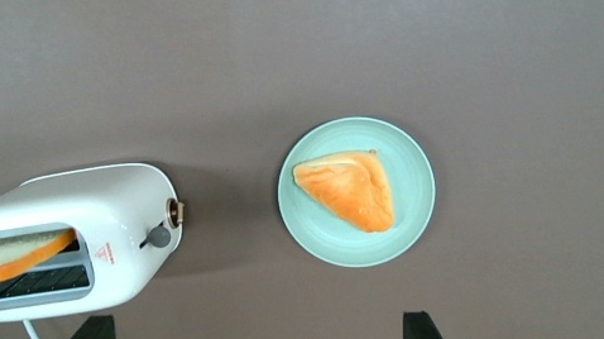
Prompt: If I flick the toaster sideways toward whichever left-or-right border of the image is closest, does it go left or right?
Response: Left

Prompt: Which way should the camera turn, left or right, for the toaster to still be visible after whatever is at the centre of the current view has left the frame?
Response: Left

